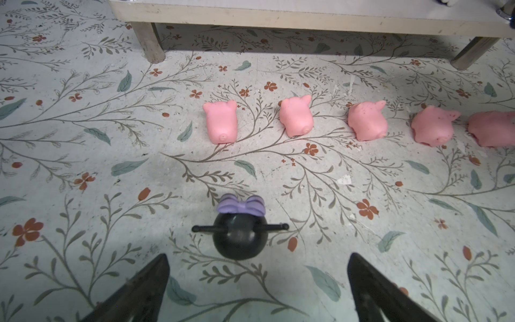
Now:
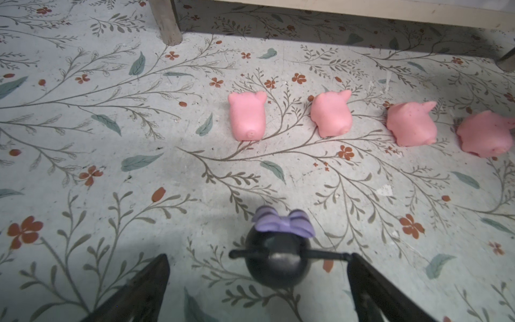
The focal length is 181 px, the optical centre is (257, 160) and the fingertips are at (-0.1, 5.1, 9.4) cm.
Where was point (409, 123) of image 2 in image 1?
[363, 120]
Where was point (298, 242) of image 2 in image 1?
[253, 220]
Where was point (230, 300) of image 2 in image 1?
[206, 278]
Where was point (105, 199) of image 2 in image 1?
[97, 200]
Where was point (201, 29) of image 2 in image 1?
[182, 46]
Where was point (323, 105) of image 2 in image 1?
[287, 109]
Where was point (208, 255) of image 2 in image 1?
[187, 242]
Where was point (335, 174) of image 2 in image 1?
[301, 168]
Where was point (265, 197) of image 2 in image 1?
[238, 191]
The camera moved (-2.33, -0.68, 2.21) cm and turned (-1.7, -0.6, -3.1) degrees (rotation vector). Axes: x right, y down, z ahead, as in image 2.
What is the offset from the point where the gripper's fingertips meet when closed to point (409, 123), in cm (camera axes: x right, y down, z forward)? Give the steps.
Match in image 1: (363, 120)
Lens distortion: small
Without the rotation = (363, 120) rotated by (1.7, 0.6, 3.1) degrees = (368, 120)
Disparity in x = 368 − 409 = -41 px
Pixels from centre = 368 − 257 = 111 px
Depth = (focal length × move right − pixels from centre × move ahead) / disparity = (181 × (-2.33) − 111 × 2.21) / (-41) = (-421.73 − 245.31) / (-41) = -667.04 / (-41) = 16.3 cm
Right of the camera ≈ 13.6 cm
Down from the camera ≈ -3.2 cm
From the fingertips = (right, down, depth) − fingertips = (13.6, -3.2, 16.3) − (-0.1, 5.1, 9.4) = (13.7, -8.3, 6.9) cm
Between the fingers? no
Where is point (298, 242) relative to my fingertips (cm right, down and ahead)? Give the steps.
Match in image 1: (253, 220)
Lens distortion: small
Without the rotation = (253, 220) rotated by (1.7, 0.6, 3.1) degrees = (252, 214)
Disparity in x = 252 − 298 = -46 px
Pixels from centre = 252 − 257 = -5 px
Depth = (focal length × move right − pixels from centre × move ahead) / disparity = (181 × (-2.33) − (-5) × 2.21) / (-46) = (-421.73 − (-11.05)) / (-46) = -410.68 / (-46) = 8.9 cm
Right of the camera ≈ 2.0 cm
Down from the camera ≈ 3.8 cm
From the fingertips = (right, down, depth) − fingertips = (2.0, 3.8, 8.9) − (-0.1, 5.1, 9.4) = (2.1, -1.3, -0.5) cm
Between the fingers? maybe
